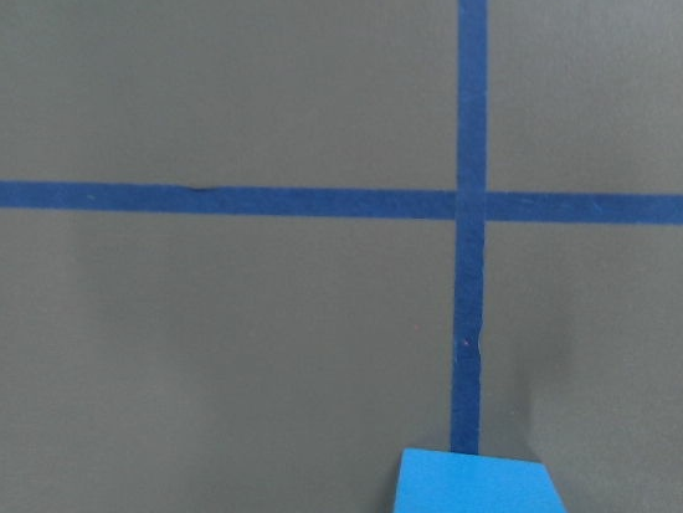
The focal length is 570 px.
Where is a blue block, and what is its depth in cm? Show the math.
Position in the image: (457, 498)
Endpoints: (396, 495), (558, 495)
Size in the image = 558 - 396 = 162 px
Real size ≈ 4.9 cm
Depth = focal length * real size / size in the image = 570 * 4.9 / 162 = 17.2 cm
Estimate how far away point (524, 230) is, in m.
0.195
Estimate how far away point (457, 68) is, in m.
0.196
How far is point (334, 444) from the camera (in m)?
0.203
